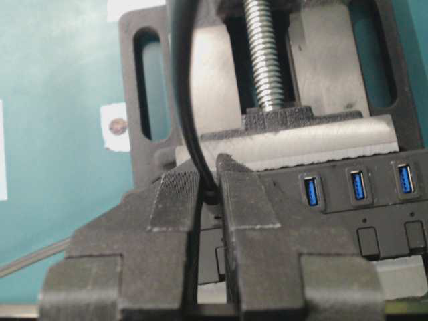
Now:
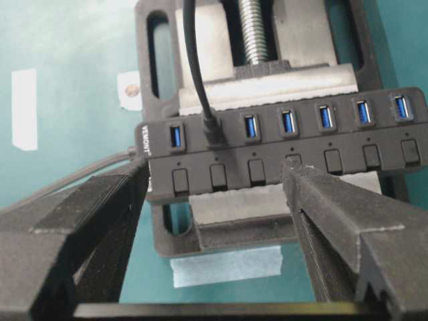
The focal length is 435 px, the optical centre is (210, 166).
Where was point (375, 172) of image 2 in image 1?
[420, 256]
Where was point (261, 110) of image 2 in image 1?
[277, 175]
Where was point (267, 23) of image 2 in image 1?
[282, 48]
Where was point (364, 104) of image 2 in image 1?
[407, 168]
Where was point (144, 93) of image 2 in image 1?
[133, 133]
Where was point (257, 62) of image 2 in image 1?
[271, 107]
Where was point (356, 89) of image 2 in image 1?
[396, 149]
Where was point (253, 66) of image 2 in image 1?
[267, 114]
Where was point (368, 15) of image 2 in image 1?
[400, 33]
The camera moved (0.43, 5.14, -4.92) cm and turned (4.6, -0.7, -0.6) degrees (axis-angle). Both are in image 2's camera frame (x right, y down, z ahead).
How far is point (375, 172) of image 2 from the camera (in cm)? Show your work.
In image 1: (420, 256)
Lens distortion: small
Without the rotation = (420, 256) rotated by (-4.6, 0.7, 0.6) degrees = (430, 296)
Parallax in y = 296 − 172 = 124 px
Pixels from centre = 296 − 166 = 130 px
Depth = (focal length × move down − pixels from centre × move ahead) / parallax = (435 × 5.14 − 130 × (-4.92)) / 124 = (2235.9 − (-639.6)) / 124 = 2875.5 / 124 = 23.2 cm
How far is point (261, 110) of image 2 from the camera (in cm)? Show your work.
In image 1: (277, 175)
Lens distortion: small
Without the rotation = (277, 175) rotated by (-4.6, 0.7, 0.6) degrees = (283, 211)
Parallax in y = 211 − 110 = 101 px
Pixels from centre = 211 − 166 = 45 px
Depth = (focal length × move down − pixels from centre × move ahead) / parallax = (435 × 5.14 − 45 × (-4.92)) / 101 = (2235.9 − (-221.4)) / 101 = 2457.3 / 101 = 24.3 cm
